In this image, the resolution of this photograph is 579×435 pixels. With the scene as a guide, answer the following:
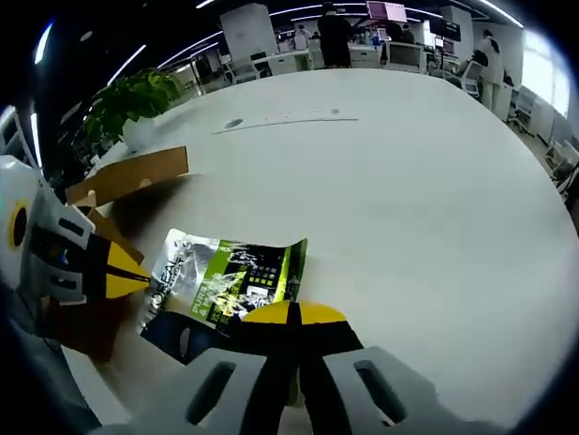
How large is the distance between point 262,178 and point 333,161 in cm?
8.5

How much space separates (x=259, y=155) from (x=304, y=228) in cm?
14.8

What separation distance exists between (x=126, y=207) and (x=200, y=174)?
0.490 ft

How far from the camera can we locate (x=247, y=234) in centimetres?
17.7

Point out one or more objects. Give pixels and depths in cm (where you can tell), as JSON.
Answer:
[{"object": "packet", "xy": [228, 275], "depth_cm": 15.4}, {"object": "green plant", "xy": [134, 101]}, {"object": "open brown box", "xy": [125, 181], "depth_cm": 15.5}]

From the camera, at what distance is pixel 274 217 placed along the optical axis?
0.184 m

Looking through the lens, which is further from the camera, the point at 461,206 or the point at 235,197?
the point at 235,197

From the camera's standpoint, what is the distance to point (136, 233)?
222 millimetres

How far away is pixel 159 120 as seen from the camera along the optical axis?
830 mm

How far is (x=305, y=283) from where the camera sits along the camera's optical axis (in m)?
0.136

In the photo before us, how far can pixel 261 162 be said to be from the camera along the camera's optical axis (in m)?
0.251

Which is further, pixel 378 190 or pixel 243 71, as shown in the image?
pixel 243 71

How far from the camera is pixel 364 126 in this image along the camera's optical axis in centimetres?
26.4

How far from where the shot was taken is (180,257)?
0.579ft

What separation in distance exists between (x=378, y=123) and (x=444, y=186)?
0.159 meters

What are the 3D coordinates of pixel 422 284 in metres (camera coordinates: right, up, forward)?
(0.094, -0.048, 0.112)

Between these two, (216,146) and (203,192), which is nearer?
(203,192)

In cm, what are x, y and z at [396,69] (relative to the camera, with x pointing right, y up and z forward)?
(120.7, 167.4, 151.7)
